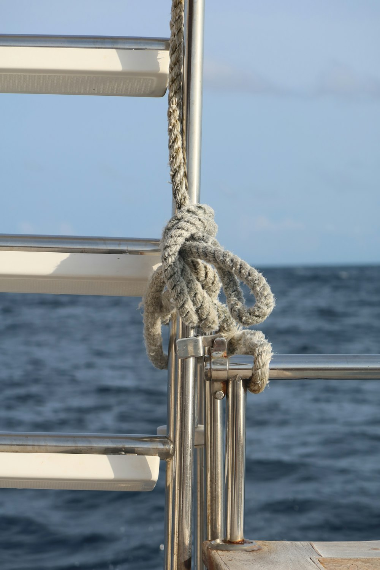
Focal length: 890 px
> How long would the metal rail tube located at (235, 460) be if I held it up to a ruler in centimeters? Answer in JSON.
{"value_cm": 21.4}
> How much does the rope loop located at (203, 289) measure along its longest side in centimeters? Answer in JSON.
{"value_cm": 25.8}
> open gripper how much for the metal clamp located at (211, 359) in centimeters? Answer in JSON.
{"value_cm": 6.1}
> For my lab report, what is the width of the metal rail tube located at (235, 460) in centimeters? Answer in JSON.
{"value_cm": 2.5}
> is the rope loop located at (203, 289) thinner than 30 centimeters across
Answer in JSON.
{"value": true}
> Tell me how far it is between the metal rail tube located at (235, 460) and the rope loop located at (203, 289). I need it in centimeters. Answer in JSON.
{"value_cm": 23.8}
